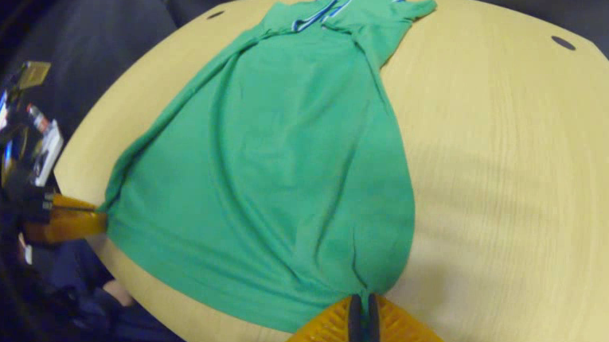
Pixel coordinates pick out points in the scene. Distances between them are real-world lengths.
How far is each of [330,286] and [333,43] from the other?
314 millimetres

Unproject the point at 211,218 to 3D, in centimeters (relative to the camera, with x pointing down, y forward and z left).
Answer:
(4.3, 20.3, 8.0)

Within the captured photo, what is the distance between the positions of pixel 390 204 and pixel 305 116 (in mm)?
121

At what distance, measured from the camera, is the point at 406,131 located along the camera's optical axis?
20.1 centimetres

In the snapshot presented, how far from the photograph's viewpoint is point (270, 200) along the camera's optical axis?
7.77 inches

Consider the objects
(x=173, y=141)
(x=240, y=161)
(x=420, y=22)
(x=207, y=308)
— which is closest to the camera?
(x=207, y=308)

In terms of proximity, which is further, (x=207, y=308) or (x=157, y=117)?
(x=157, y=117)

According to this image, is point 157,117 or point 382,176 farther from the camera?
point 157,117

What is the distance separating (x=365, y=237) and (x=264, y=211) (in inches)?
3.11

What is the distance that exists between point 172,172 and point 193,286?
128 millimetres

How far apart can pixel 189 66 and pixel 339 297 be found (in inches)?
17.72

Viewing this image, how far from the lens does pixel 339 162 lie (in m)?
0.199

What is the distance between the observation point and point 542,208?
0.130 metres

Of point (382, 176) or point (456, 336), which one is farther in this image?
point (382, 176)

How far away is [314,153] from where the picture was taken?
20.9 centimetres

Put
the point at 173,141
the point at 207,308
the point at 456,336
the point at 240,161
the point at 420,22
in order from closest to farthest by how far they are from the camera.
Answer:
the point at 456,336 → the point at 207,308 → the point at 240,161 → the point at 173,141 → the point at 420,22

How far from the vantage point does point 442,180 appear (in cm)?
16.9

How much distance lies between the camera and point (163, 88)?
1.217 feet

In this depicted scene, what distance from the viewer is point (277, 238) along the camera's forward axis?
0.177 m

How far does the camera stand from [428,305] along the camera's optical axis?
0.418 ft

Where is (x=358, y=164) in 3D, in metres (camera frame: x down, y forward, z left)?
(-0.006, 0.194, -0.042)

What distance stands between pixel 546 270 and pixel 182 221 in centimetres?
30.1

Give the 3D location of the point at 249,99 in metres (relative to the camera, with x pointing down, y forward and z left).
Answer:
(-0.090, 0.269, 0.064)
